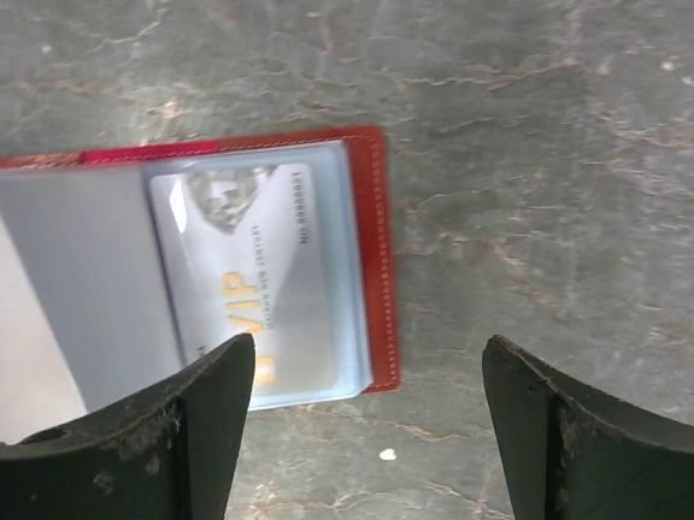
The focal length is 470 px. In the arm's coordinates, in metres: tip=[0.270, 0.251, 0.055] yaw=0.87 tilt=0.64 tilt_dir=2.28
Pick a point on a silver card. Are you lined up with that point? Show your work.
Silver card: pixel (250, 289)
Going straight down, the gripper lands at: (356, 313)
Offset right in the picture: about -0.039 m
Offset up in the picture: about 0.012 m
Picture right, in the arm's axes = (cos(yaw), sin(yaw)) = (cos(0.87), sin(0.87)) = (0.645, 0.764)
Picture up, in the arm's axes = (-sin(yaw), cos(yaw)) = (-0.764, 0.645)
Move = offset right * picture right + offset up * picture up = -0.039 * (0.645, 0.764) + 0.012 * (-0.764, 0.645) = (-0.034, -0.022) m
New position = tip + move = (0.270, 0.251) + (-0.034, -0.022) = (0.236, 0.229) m
Length of the move = sqrt((-0.034)^2 + (-0.022)^2) = 0.040 m
Lined up (within 0.02 m)? 0.040 >= 0.02, so no
